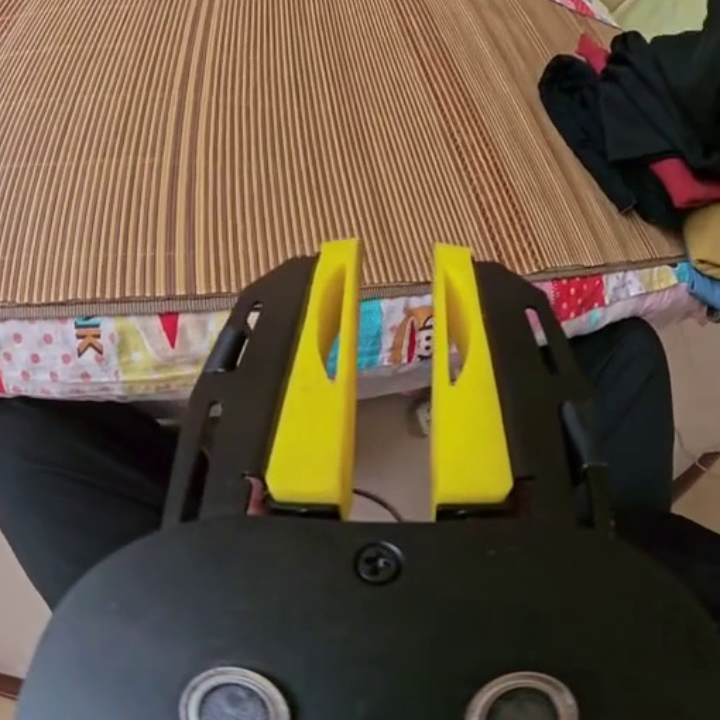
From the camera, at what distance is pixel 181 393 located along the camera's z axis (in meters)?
0.361

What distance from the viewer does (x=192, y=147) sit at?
1.188 feet

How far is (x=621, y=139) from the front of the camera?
502mm

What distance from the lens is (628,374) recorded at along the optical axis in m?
0.528

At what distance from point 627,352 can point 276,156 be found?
58.0 cm

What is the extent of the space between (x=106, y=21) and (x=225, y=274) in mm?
422

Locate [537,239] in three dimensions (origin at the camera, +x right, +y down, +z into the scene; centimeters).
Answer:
(24.3, -15.6, 49.1)

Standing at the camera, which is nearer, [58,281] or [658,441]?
[58,281]

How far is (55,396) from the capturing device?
0.320m

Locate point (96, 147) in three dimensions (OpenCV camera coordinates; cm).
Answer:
(-28.3, -19.9, 32.5)

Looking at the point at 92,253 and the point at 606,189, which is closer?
the point at 92,253

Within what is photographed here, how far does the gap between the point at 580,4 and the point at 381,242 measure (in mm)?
1299

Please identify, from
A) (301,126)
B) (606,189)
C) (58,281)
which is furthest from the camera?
(606,189)

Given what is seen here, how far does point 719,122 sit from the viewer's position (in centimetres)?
36.5

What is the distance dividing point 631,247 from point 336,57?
1.894 feet

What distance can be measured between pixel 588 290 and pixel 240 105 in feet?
1.740

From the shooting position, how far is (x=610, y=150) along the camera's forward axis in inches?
20.57

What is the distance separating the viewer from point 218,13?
0.403 meters

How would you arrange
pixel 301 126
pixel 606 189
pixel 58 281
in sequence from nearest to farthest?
pixel 58 281, pixel 301 126, pixel 606 189

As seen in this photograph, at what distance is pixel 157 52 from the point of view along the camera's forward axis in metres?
0.363

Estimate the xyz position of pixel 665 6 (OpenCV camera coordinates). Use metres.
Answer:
(1.626, -1.738, 1.102)

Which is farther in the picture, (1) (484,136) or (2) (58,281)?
(1) (484,136)

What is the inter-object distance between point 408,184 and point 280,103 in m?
0.190
